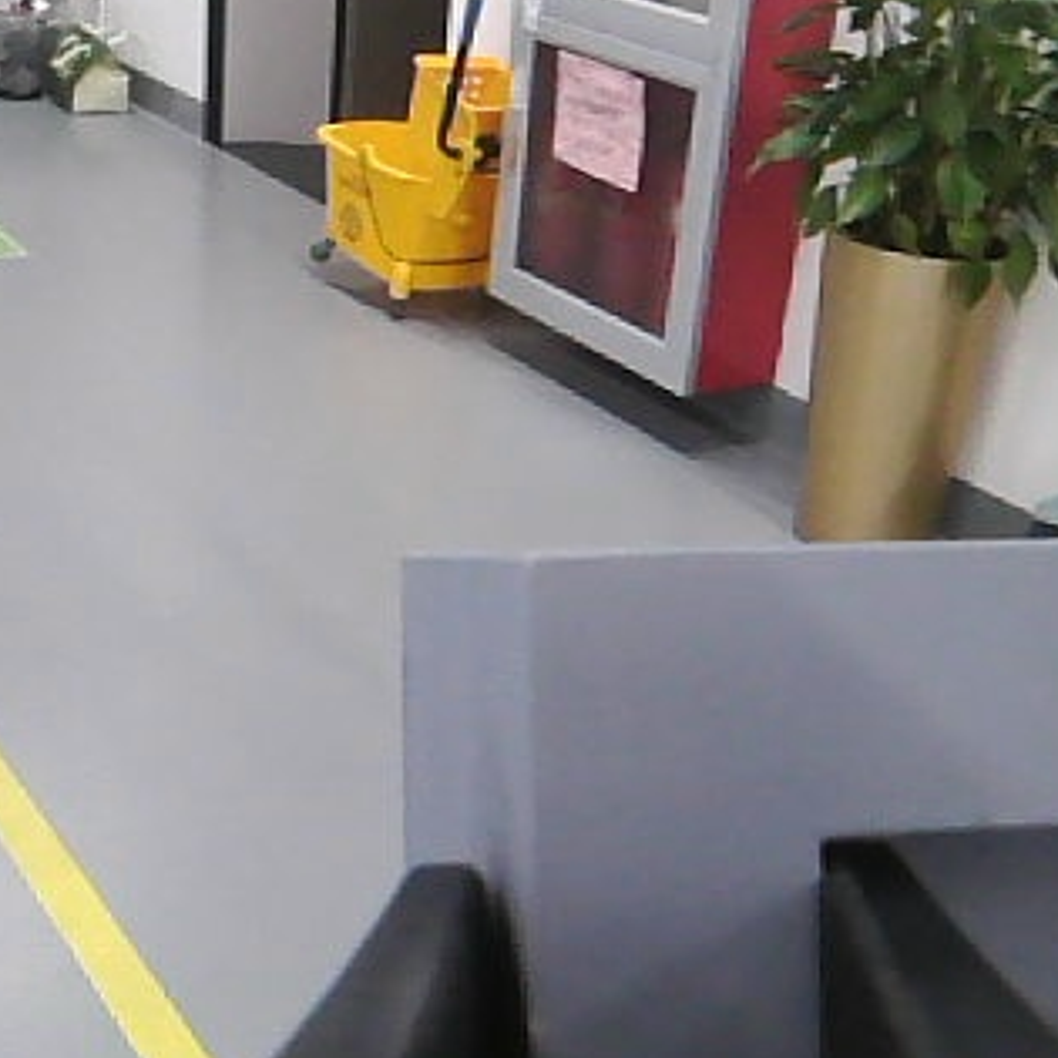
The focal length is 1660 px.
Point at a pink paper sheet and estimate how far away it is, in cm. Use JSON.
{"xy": [602, 122], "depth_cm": 322.7}
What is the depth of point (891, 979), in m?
0.098
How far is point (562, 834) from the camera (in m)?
0.116
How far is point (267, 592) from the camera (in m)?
2.432
